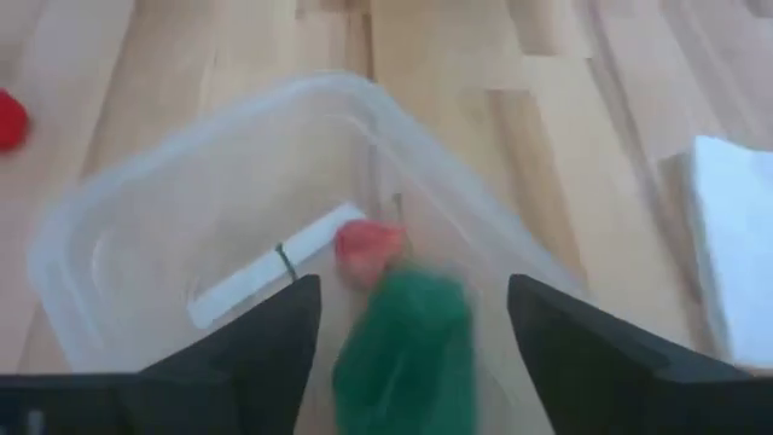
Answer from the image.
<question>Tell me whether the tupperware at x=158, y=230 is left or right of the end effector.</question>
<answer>left</answer>
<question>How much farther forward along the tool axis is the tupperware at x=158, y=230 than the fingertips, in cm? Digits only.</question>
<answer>6.0</answer>
